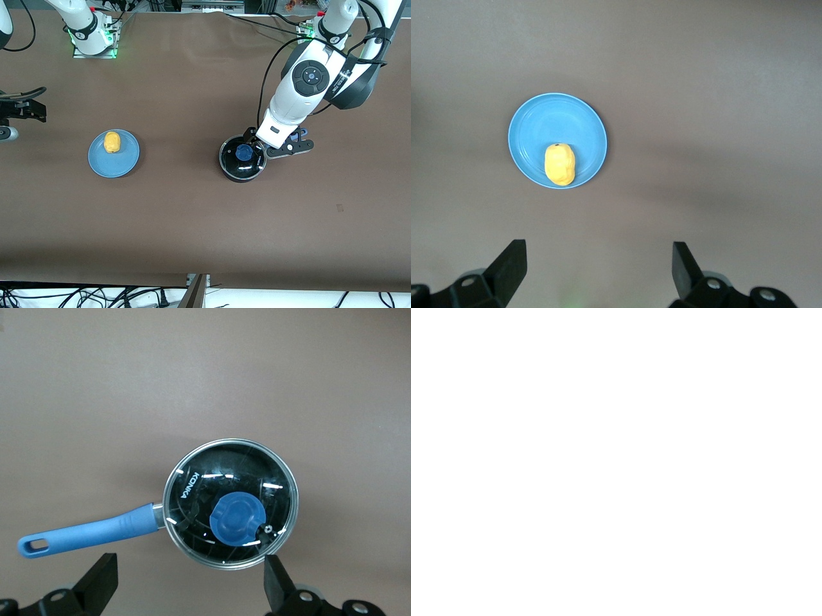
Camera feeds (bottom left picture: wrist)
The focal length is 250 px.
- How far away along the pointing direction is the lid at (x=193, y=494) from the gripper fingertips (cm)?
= 13.4
